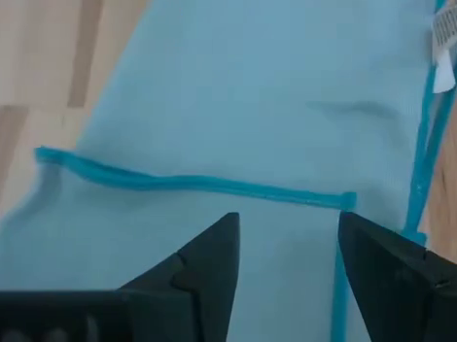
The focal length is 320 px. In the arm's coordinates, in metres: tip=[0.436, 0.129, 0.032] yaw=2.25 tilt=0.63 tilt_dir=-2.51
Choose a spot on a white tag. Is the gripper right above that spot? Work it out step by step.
White tag: at (445, 76)
Going straight down, the gripper lands at: (278, 231)
Gap right in the image ~ 0.093 m
Gap up in the image ~ 0.084 m
Image right, in the arm's axes = (cos(yaw), sin(yaw)) = (cos(2.25), sin(2.25)) = (-0.628, 0.778)
Image up, in the arm's axes = (-sin(yaw), cos(yaw)) = (-0.778, -0.628)
Move = gap right * image right + gap up * image up = 0.093 * (-0.628, 0.778) + 0.084 * (-0.778, -0.628) = (-0.124, 0.020) m
New position = tip + move = (0.436, 0.129) + (-0.124, 0.020) = (0.312, 0.149) m
Distance to move = sqrt((-0.124)**2 + 0.020**2) = 0.126 m
Lined up (within 0.02 m)? 0.126 >= 0.02, so no
